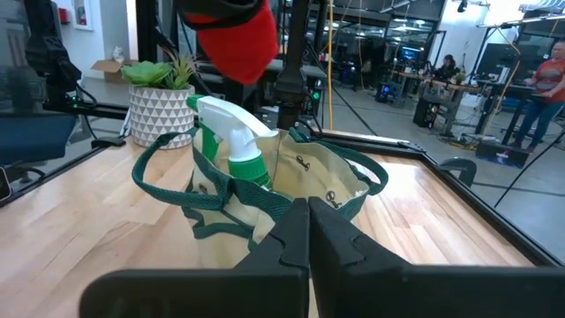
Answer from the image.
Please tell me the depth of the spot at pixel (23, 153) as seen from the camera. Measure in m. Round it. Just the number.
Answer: 1.2
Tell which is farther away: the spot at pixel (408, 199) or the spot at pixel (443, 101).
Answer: spot at pixel (443, 101)
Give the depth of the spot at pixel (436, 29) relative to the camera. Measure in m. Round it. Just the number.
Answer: 5.0
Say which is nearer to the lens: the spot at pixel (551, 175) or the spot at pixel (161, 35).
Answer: spot at pixel (161, 35)
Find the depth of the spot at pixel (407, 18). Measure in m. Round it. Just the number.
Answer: 5.2
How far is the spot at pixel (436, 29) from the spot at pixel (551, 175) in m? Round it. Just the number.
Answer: 3.0
